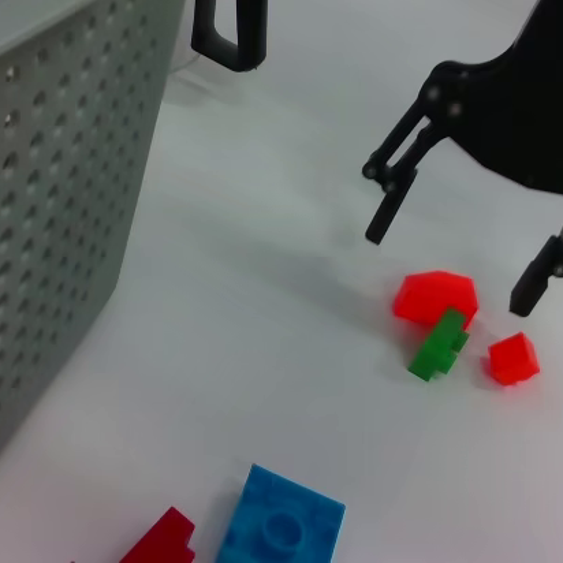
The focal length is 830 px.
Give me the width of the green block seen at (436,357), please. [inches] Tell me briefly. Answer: About 0.5 inches across.
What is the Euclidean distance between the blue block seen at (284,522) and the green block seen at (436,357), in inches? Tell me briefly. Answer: Looks like 3.9 inches.
